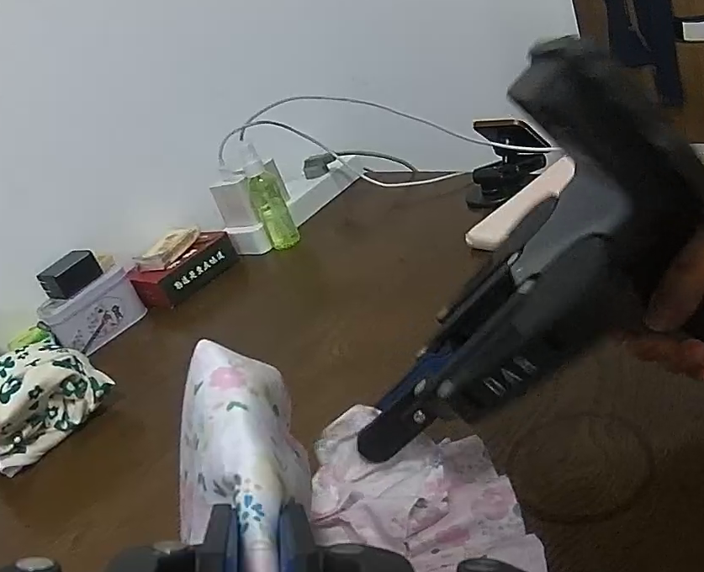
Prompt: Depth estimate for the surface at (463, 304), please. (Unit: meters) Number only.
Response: 0.301

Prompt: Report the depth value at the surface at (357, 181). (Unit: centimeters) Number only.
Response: 81.7

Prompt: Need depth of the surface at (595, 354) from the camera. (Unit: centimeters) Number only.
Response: 36.6

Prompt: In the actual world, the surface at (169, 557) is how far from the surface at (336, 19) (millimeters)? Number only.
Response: 910

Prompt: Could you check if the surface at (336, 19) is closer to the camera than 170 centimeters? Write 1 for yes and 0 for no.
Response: 1

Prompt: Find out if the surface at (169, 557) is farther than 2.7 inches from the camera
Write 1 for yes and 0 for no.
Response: 1

